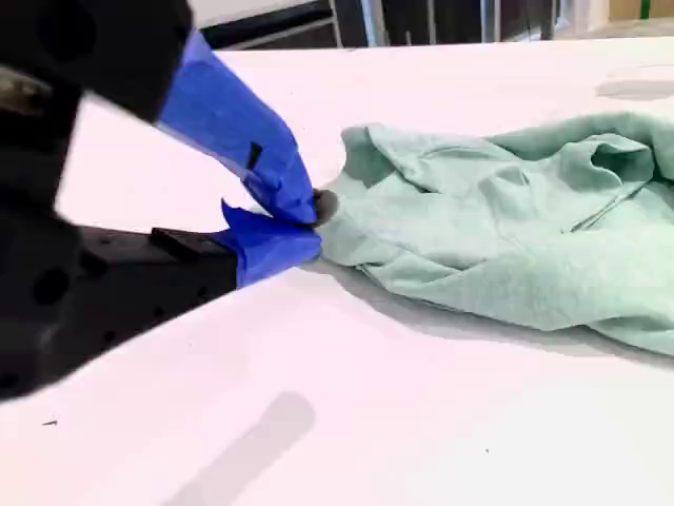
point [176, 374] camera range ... 15.5 cm.
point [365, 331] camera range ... 15.6 cm.
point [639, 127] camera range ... 19.3 cm.
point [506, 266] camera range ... 14.1 cm.
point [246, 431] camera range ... 12.9 cm.
